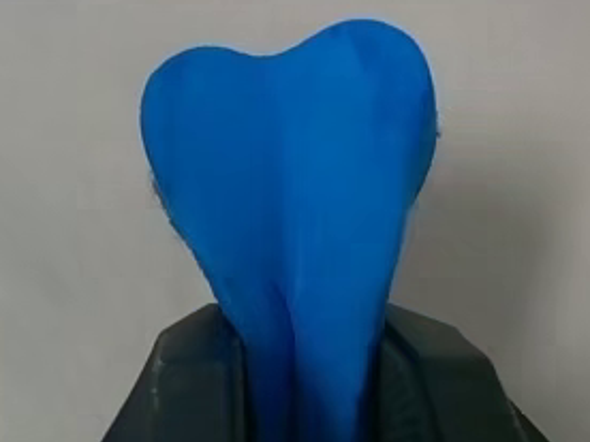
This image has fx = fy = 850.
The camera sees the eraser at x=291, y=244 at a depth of 3 inches.
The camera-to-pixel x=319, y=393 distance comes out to 3 inches.
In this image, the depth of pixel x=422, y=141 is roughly 4 inches.
